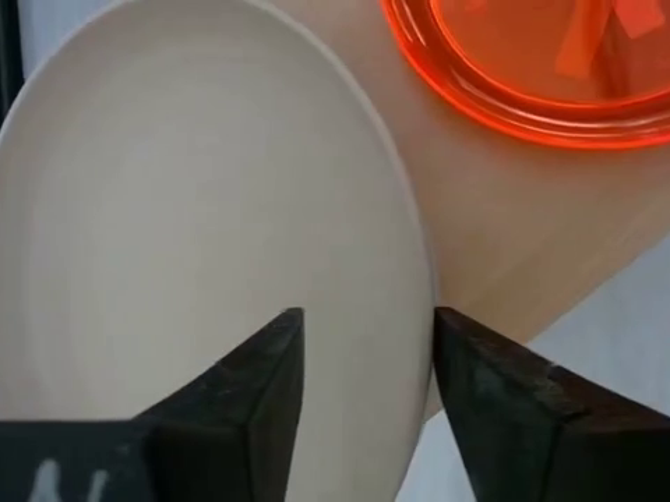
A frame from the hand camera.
**How far away along the pointing direction is the beige plate at column 191, row 209 from the gripper fingertips? (in centimetres) A rough figure will do.**
Approximately 8 cm

**Which direction and how far sideways to align the fingertips with the beige plate at column 191, row 209? (in centimetres) A rough figure will do.**
7 cm left

